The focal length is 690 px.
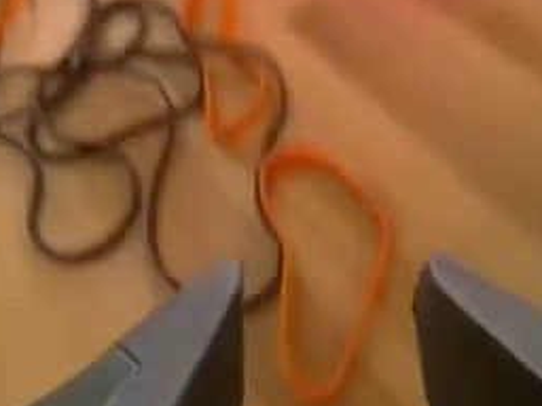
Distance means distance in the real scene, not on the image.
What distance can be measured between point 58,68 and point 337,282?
0.453 ft

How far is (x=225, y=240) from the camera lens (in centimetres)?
21.0

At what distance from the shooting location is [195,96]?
0.788 ft

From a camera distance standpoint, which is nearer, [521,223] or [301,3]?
[521,223]

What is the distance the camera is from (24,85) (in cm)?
25.8

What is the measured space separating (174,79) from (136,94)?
15 millimetres

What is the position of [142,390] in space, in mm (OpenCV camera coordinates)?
(-12, 17, 64)

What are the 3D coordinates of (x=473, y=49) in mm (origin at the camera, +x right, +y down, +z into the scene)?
(68, -52, 230)

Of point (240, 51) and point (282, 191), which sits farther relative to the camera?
point (240, 51)

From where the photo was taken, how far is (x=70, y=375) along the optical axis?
197 millimetres

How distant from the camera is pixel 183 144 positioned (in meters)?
0.231

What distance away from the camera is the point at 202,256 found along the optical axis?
208 mm

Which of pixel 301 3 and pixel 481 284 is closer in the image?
pixel 481 284

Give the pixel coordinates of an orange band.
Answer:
(331, 269)

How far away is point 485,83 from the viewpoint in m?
0.222

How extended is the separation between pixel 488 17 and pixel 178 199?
0.123 meters

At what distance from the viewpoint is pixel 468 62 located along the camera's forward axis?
0.745 ft

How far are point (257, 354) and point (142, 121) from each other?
9.4 centimetres
